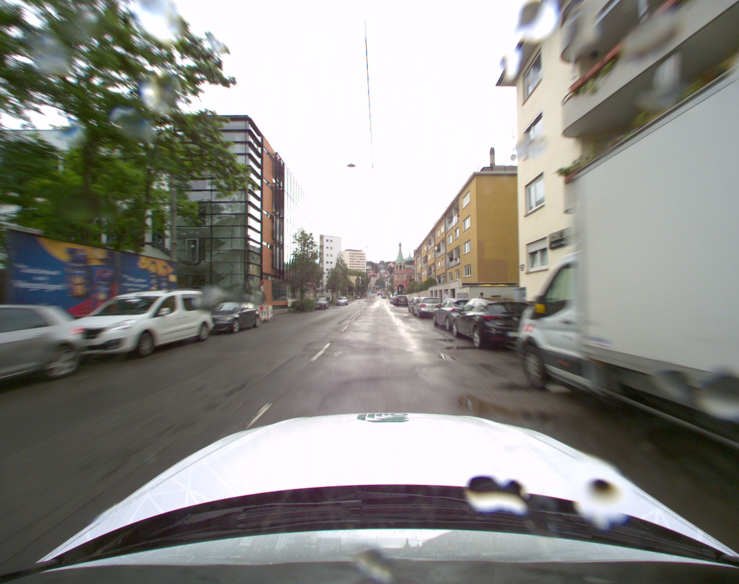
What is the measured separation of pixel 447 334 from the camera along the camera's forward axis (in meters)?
11.8

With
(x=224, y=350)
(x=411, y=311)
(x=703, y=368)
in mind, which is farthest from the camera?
(x=411, y=311)

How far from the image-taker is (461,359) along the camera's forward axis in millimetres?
7239

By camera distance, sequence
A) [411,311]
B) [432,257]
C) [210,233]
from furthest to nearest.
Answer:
[432,257]
[210,233]
[411,311]

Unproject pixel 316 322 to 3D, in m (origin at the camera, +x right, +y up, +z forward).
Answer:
(-2.88, -1.64, 16.98)

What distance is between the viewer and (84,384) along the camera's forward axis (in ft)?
18.4

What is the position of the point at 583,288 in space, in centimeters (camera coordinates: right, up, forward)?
(262, 4, 375)

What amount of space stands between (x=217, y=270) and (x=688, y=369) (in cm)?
3153

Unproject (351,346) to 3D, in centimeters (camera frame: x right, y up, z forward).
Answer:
(-52, -160, 930)

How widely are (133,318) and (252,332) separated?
491 cm

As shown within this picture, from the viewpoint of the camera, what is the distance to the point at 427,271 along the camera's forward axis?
66.9 metres

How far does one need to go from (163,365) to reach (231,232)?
24754mm

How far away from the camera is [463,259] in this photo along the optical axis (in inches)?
1505

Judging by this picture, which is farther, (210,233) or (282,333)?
(210,233)

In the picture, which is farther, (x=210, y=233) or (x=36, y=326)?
(x=210, y=233)

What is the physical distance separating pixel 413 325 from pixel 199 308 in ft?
30.5

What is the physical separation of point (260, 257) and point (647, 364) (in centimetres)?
3110

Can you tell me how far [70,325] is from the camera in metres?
6.49

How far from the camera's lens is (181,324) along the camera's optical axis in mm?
9721

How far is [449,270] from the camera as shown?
4667cm

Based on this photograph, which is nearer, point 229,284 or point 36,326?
point 36,326

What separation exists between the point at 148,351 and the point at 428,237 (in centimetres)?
6218

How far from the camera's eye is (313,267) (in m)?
32.5
